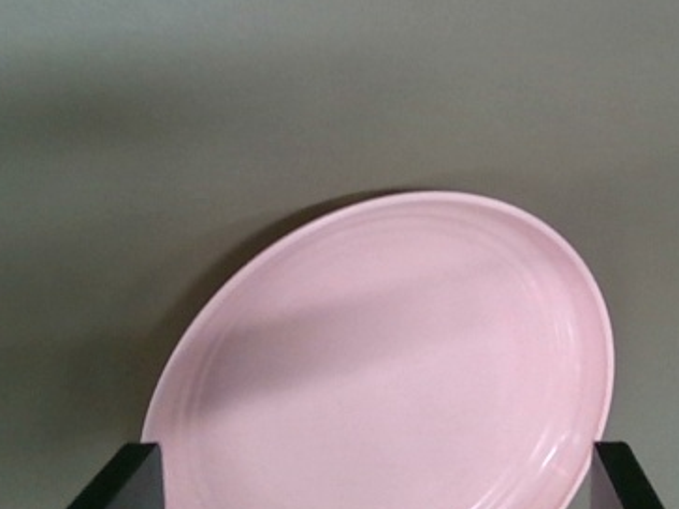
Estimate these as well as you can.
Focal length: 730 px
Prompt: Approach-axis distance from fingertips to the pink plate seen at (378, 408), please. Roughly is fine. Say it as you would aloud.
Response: One hundred forty-three millimetres

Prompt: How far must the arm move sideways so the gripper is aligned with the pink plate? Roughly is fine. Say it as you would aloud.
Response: Left: ten millimetres

